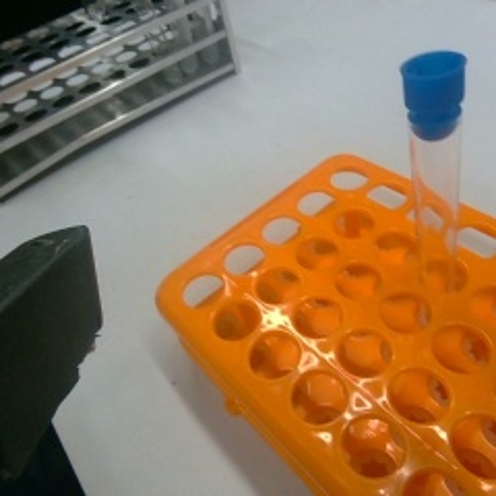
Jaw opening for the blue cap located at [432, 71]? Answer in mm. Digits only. 15
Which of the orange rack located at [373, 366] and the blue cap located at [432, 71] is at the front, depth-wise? blue cap
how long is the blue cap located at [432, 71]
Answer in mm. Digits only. 23
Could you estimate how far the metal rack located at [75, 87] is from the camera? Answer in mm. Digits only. 358
